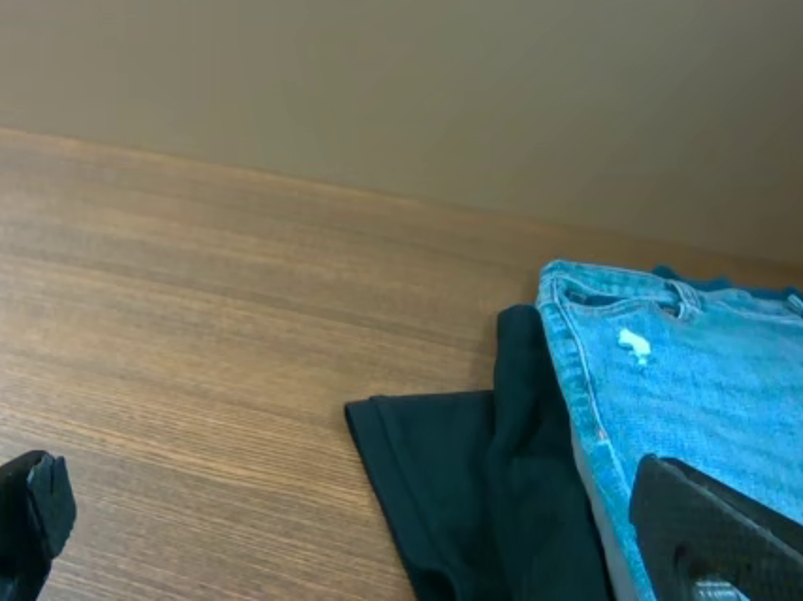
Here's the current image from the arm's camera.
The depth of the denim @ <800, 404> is 33.1 centimetres.
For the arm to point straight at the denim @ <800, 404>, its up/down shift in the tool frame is 13.8 centimetres down.
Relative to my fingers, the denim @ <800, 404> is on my right.
